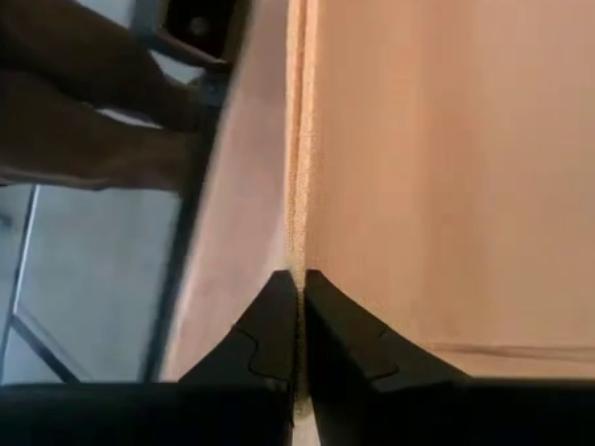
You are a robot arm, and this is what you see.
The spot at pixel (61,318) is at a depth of 1.359 m.
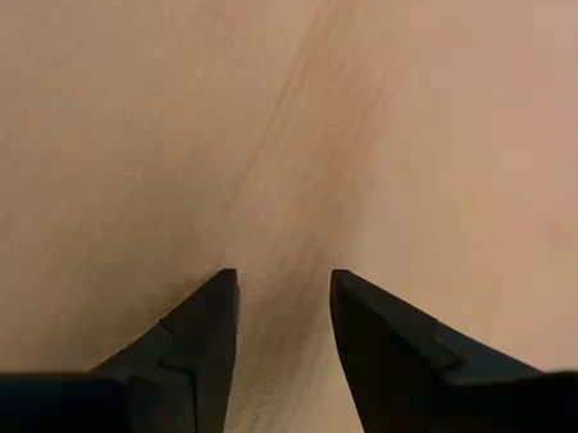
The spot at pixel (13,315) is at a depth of 0.084 m.
